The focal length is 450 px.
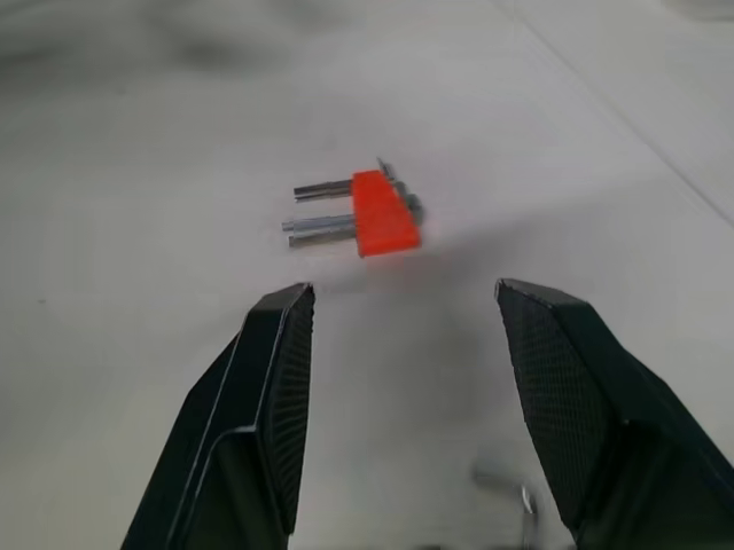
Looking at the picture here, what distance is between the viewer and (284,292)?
0.089 meters

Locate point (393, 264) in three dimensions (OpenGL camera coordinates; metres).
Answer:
(0.015, 0.005, -0.208)

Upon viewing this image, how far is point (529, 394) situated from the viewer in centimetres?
8.5

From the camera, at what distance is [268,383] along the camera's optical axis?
0.064 m

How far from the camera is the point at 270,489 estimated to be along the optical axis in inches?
2.50

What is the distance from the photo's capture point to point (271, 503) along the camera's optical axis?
6.5cm

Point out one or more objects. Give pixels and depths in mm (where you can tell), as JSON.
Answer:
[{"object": "holder", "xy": [384, 217], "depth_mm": 219}, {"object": "loose hex key", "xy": [516, 487]}]

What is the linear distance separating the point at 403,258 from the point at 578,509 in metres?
0.150

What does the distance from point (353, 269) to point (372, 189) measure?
4.8 cm

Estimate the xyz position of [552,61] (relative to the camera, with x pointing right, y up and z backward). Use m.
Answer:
(0.132, 0.148, -0.311)

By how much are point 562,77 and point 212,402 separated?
323 mm

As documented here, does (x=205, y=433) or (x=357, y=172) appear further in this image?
(x=357, y=172)

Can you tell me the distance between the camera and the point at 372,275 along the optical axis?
0.204 m

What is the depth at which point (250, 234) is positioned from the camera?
0.210m

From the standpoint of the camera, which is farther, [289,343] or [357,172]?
[357,172]

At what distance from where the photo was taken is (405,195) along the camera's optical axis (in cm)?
23.1

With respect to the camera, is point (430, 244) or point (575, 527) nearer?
point (575, 527)
